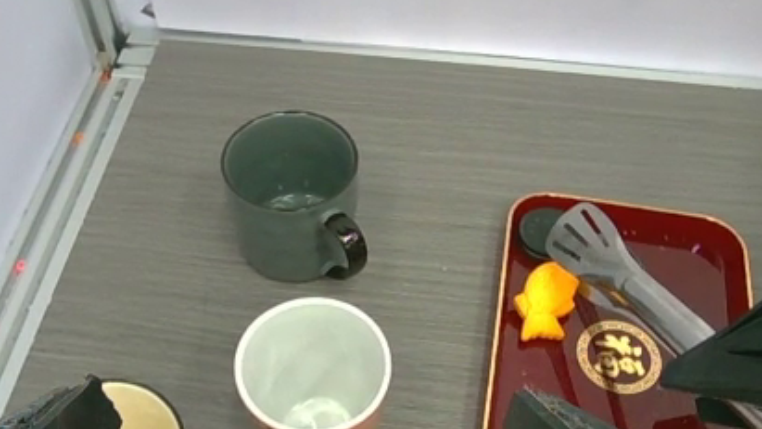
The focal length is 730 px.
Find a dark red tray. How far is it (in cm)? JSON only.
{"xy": [694, 253], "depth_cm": 53.0}
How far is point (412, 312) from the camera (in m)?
0.512
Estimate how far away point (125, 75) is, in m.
0.671
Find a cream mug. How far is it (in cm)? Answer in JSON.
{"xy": [314, 355], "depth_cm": 43.0}
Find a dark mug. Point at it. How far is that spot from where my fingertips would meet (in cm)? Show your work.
Where the fingertips would meet: at (306, 410), depth ≈ 14.9 cm
Dark mug: at (290, 164), depth ≈ 52.5 cm
Forward = object depth − fingertip depth = 52.5 − 14.9 = 37.6 cm
Right of the fingertips ≈ -2.0 cm
Down from the fingertips ≈ -13.1 cm
Distance = √(forward² + right² + down²) = √(37.6² + (-2.0)² + (-13.1)²) = 39.9 cm
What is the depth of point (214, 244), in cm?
54.8
